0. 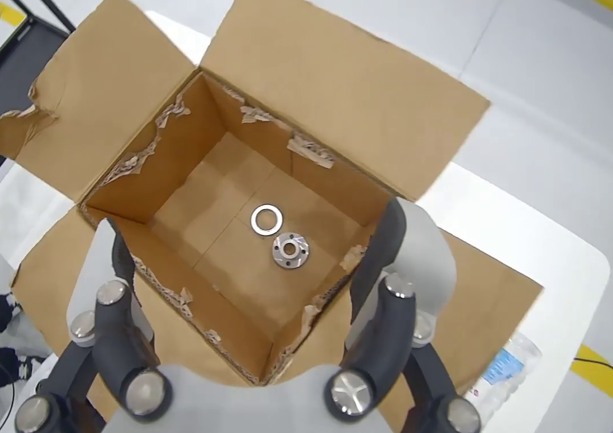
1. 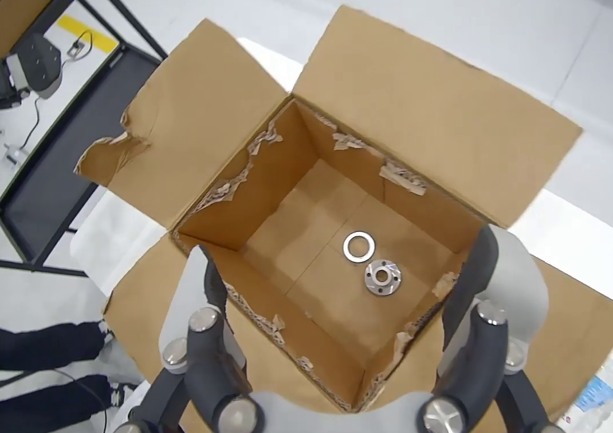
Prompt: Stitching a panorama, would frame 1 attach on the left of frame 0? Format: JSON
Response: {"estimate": "yes"}

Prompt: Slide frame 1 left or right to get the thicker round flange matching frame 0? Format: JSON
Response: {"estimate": "left"}

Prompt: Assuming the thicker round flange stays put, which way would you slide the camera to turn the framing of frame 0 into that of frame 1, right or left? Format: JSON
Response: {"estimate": "left"}

